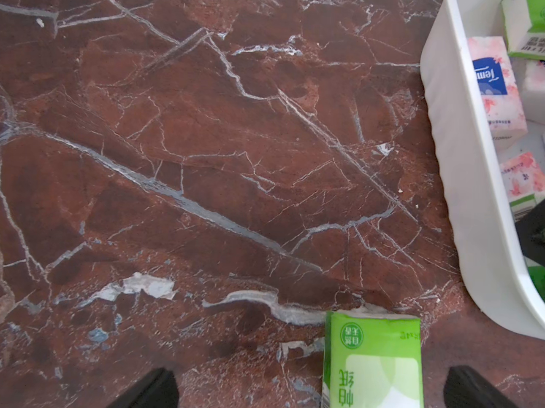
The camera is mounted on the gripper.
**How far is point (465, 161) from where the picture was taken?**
The photo places point (465, 161) at a depth of 154 mm.

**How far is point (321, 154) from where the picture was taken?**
The photo places point (321, 154) at a depth of 208 mm.

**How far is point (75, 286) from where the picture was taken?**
The photo places point (75, 286) at a depth of 188 mm.

